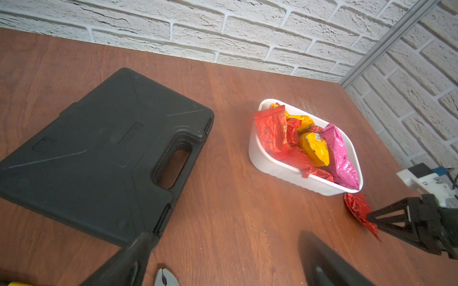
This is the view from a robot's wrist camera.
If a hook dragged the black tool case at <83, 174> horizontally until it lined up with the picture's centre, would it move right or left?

Right

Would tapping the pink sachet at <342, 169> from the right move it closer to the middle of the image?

Yes

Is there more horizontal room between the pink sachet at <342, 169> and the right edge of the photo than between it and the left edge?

No

